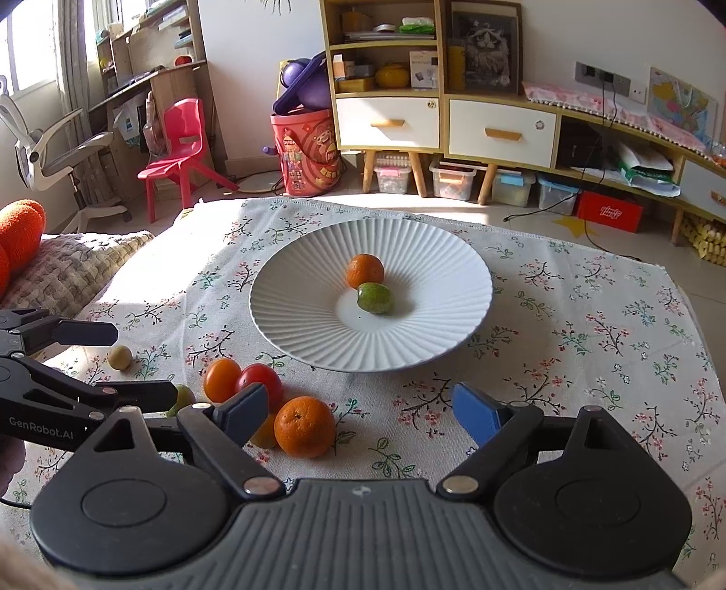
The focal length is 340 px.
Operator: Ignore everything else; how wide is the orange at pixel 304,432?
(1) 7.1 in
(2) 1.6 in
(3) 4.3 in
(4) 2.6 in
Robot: 2
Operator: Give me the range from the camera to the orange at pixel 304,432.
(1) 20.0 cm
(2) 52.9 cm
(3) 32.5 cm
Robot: 1
